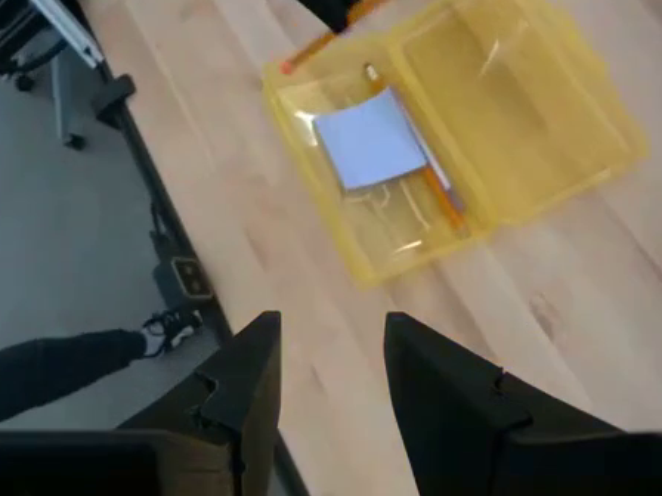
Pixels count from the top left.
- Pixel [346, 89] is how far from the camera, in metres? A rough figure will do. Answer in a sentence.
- From the lens, pixel [346, 89] is about 0.47m away.
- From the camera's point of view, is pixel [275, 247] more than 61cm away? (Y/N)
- N
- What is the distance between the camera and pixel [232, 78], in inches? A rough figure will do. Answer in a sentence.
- From the lens, pixel [232, 78] is about 20in away.
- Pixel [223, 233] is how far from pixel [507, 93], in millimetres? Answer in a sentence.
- The distance of pixel [507, 93] from pixel [223, 233] is about 293mm.
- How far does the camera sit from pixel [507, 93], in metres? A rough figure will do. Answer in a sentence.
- The range from the camera to pixel [507, 93] is 0.43m.
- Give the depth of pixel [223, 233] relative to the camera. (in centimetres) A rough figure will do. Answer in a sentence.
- Pixel [223, 233] is at a depth of 48cm.
